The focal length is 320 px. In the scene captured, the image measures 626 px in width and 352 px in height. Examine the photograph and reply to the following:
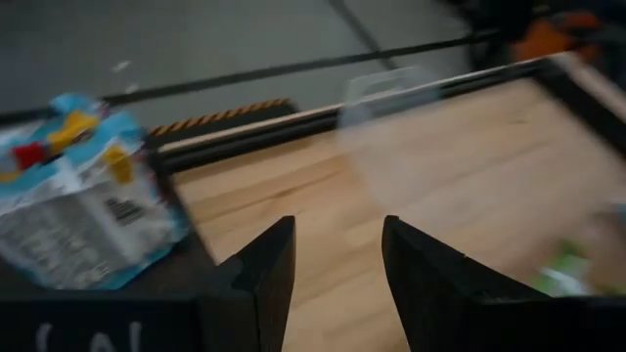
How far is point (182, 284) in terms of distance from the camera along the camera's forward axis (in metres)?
0.28

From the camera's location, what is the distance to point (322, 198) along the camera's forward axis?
36.8 centimetres

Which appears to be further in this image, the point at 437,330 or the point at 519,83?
the point at 519,83

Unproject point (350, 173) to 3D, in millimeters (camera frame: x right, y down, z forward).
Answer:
(44, -8, 397)

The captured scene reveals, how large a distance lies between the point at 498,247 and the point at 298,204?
248mm

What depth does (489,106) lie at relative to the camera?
54.2 cm

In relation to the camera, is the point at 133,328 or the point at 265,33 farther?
the point at 265,33

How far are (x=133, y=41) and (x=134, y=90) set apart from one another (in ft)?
1.18

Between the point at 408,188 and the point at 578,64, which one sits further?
the point at 578,64

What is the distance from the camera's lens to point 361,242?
1.147 feet

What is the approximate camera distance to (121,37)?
1627 mm

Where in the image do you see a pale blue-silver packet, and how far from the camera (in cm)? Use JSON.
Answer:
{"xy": [78, 196], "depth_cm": 20.7}

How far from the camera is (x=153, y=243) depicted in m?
0.27

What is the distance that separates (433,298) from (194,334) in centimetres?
5.5

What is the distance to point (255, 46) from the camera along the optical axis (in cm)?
182.4

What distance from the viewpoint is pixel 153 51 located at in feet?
5.32

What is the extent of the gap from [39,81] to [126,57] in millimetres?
374

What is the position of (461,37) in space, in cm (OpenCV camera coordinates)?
(115.2, -112.6, 248.8)
